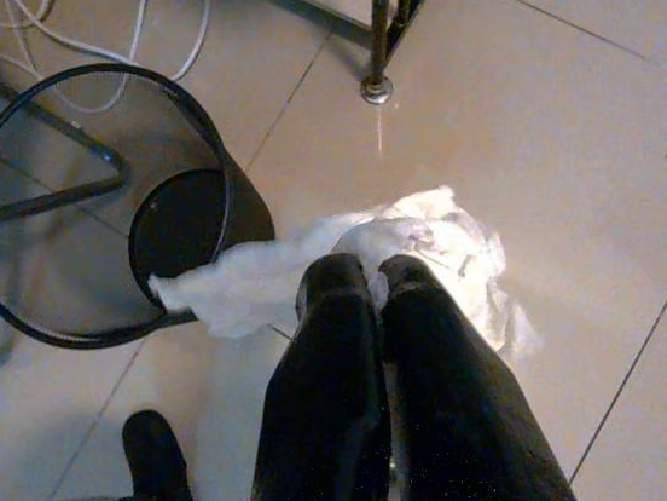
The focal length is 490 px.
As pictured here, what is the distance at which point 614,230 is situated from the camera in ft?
2.131

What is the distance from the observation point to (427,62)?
702 mm

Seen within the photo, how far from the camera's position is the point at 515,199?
66.7 centimetres

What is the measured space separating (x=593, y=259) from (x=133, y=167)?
2.071 ft

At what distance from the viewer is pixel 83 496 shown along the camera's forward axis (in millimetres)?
665

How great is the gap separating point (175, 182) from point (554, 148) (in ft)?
1.779

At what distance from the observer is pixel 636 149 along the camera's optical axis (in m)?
0.662

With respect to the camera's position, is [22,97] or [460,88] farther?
[460,88]

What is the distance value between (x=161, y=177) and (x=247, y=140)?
0.135m

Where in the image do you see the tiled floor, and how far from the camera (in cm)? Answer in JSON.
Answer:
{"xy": [598, 148], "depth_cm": 66.7}

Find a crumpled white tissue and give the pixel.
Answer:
[271, 281]

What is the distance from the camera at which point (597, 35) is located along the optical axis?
2.263ft

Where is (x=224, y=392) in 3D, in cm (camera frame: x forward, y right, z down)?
(66.4, -15.0, 19.5)

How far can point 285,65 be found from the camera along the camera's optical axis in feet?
2.372

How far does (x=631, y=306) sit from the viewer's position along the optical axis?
63.3cm

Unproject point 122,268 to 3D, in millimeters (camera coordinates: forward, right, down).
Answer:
(704, -308, 26)

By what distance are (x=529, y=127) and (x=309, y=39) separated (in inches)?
13.62

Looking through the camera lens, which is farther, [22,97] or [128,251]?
[128,251]
